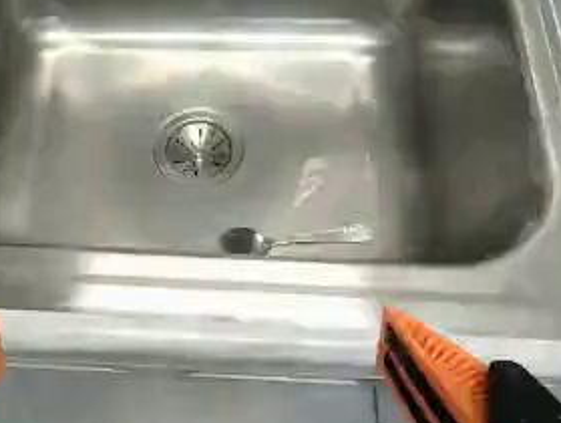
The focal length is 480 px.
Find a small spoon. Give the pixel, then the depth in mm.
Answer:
[298, 238], 572 mm

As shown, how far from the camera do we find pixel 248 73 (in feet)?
2.110

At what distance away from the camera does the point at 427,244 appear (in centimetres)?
53.0

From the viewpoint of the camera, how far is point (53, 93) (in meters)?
0.591

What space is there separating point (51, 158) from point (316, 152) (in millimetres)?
332

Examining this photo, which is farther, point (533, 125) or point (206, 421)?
point (206, 421)

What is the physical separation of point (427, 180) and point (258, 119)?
0.213 m

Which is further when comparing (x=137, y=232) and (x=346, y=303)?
(x=137, y=232)

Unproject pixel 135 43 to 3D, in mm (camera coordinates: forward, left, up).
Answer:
(628, 196, 227)

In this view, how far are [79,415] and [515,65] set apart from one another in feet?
3.521

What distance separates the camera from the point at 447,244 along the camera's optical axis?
49.7 cm

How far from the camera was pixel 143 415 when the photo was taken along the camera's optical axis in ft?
3.517

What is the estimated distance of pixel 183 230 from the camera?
1.833 feet

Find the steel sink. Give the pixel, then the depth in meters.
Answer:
(196, 71), 0.635 meters

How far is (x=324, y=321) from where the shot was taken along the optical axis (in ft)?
1.081

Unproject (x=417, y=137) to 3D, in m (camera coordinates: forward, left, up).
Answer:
(0.577, -0.147, 0.081)

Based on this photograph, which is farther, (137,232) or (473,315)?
(137,232)

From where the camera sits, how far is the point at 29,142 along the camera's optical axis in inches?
22.01

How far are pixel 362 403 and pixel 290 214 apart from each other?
749 mm
